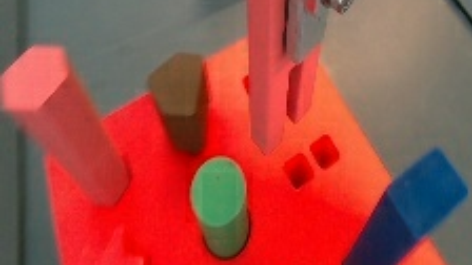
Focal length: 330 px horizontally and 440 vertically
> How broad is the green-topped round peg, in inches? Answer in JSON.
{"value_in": 1.2}
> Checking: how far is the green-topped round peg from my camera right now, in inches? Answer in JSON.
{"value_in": 7.7}
